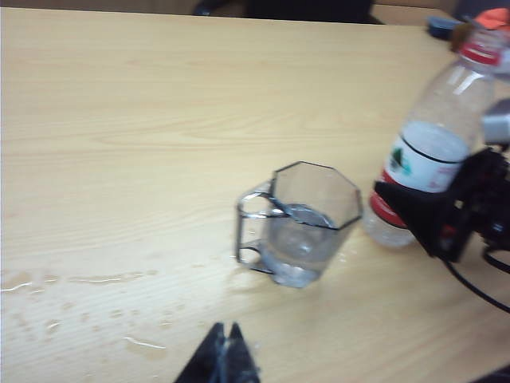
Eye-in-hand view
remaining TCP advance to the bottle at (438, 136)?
25.1 centimeters
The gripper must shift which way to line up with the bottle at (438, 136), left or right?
Right
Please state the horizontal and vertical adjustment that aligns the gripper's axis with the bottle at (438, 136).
Right by 16.8 centimeters / down by 3.6 centimeters
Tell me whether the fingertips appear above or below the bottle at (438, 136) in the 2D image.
Below
